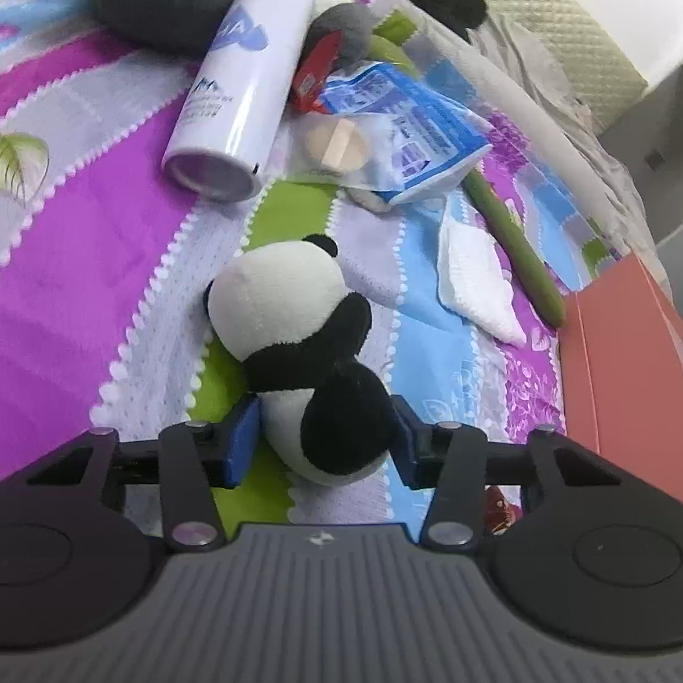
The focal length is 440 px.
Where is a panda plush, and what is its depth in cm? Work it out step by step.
Pixel: (281, 307)
Endpoints: (251, 390), (366, 335)
Apparent span = sqrt((366 - 251)^2 + (390 - 335)^2) = 127 px
Actual span ≈ 4.8 cm
Distance = focal length * actual span / apparent span = 440 * 4.8 / 127 = 16.6 cm
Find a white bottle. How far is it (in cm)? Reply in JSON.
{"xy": [220, 145], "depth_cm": 21.0}
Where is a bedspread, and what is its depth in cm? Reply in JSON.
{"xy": [36, 271], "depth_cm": 14.7}
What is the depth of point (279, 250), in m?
0.166
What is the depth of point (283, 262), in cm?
16.1
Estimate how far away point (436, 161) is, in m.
0.328
